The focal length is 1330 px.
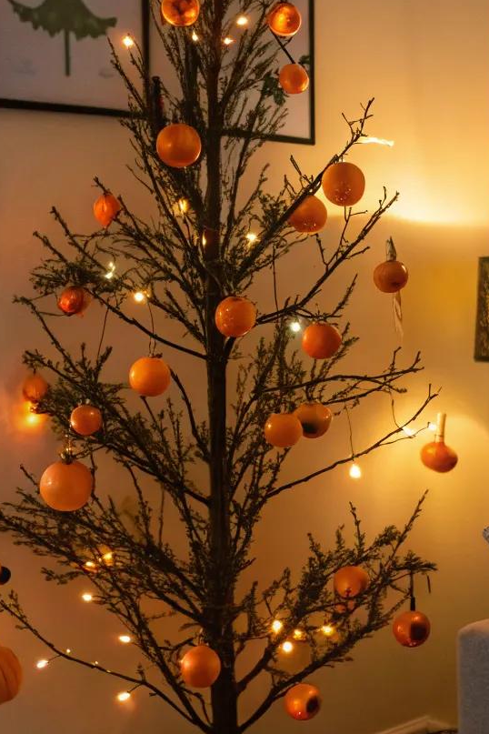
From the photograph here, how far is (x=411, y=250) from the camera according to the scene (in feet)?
11.4

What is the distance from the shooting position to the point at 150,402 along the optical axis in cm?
295

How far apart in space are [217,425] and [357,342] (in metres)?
0.87

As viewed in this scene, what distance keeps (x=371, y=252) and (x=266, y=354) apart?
2.14ft

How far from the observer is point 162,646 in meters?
2.96

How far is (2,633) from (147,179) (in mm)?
1011

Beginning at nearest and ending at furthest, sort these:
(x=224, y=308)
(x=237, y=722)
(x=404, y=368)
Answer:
1. (x=224, y=308)
2. (x=237, y=722)
3. (x=404, y=368)

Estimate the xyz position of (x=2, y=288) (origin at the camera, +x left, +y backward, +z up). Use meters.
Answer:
(0.49, -2.72, 0.16)

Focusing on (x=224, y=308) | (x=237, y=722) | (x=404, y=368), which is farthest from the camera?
(x=404, y=368)

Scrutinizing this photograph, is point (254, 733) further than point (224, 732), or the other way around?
point (254, 733)

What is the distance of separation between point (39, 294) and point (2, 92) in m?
0.41

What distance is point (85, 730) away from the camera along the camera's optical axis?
9.43 feet

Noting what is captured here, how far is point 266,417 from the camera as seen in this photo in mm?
2714

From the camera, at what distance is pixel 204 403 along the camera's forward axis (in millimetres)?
3074

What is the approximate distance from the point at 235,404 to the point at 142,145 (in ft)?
2.37

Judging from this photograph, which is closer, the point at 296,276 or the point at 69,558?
the point at 69,558

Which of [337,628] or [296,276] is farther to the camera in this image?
[296,276]

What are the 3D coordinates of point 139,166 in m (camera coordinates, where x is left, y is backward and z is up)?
(0.23, -2.90, 0.43)

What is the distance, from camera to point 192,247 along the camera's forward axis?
8.29 feet

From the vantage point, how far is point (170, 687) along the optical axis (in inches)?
118

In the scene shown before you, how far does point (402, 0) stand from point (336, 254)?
2.89ft

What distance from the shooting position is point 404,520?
3.53 metres

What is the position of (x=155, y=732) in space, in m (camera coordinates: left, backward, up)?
(0.20, -3.00, -0.82)
